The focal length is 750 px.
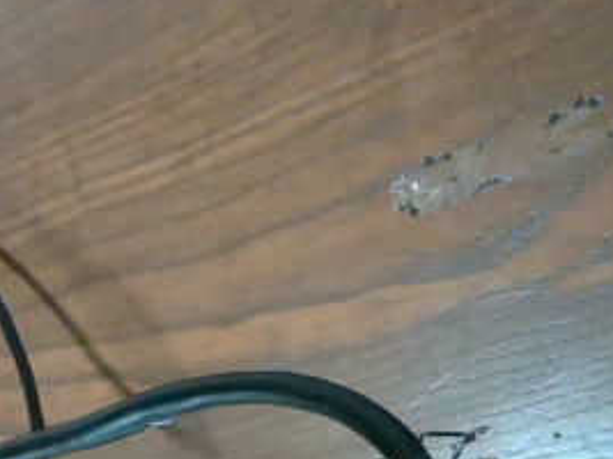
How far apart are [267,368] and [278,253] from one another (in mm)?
43

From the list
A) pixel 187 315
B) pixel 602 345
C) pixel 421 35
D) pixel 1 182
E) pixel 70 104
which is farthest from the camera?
pixel 1 182

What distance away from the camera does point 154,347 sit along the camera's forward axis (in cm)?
30.1

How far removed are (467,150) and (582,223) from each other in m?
0.04

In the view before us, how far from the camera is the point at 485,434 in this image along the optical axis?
23.6cm

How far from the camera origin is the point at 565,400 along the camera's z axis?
222mm

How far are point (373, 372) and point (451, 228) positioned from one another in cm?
5.8

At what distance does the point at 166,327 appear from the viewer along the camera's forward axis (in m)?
0.30

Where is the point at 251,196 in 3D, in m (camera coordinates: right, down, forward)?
(-0.018, -0.012, 0.275)

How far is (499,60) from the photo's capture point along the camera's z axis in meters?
0.23

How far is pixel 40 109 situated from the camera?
0.32 metres

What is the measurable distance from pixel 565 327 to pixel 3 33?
0.25 metres

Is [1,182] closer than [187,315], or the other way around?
[187,315]

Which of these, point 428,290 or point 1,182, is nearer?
point 428,290

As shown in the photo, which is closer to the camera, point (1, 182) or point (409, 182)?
point (409, 182)

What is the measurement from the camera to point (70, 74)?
1.025ft

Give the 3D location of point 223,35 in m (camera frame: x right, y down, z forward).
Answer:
(-0.027, -0.068, 0.276)

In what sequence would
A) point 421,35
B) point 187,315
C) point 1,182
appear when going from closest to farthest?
point 421,35 → point 187,315 → point 1,182

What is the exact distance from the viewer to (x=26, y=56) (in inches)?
12.71

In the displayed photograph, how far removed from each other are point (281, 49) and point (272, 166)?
40 millimetres

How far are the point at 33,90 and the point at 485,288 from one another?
0.20m

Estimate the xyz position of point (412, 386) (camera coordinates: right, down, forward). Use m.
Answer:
(0.036, 0.053, 0.248)

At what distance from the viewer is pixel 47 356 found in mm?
329
